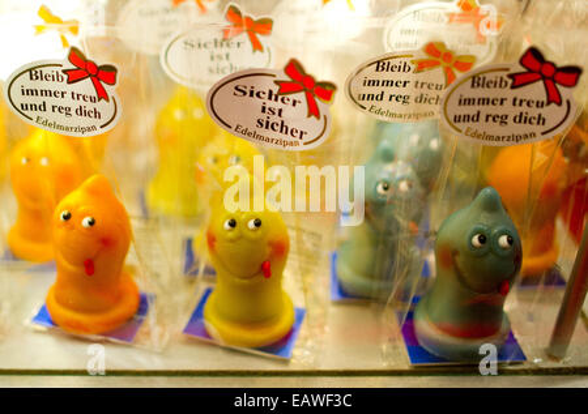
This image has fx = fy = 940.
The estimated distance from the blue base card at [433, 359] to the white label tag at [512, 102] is 10.4 centimeters.
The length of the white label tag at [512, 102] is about 4.7 centimeters.
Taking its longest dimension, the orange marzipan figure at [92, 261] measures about 6.1 centimeters.
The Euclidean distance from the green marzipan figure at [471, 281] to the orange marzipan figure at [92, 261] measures 14.4 centimeters.
